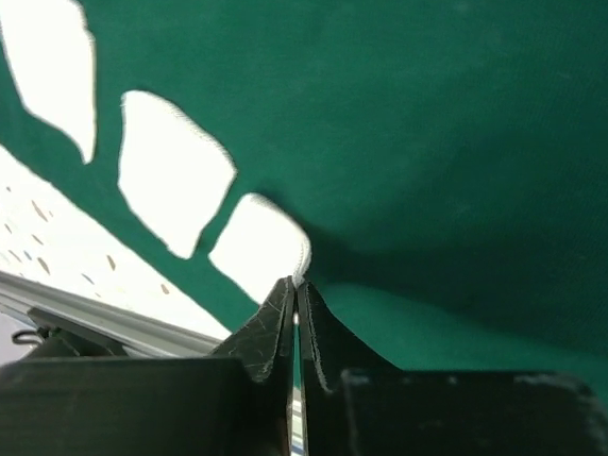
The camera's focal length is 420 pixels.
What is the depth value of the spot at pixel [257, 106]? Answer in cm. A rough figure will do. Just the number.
13
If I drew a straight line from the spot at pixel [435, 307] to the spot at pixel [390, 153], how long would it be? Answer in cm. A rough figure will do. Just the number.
5
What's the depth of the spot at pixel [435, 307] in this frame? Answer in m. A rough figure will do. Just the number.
0.13
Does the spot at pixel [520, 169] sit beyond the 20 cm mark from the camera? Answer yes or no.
no
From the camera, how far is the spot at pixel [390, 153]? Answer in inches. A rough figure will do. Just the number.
4
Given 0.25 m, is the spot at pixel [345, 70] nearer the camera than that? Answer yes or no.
yes
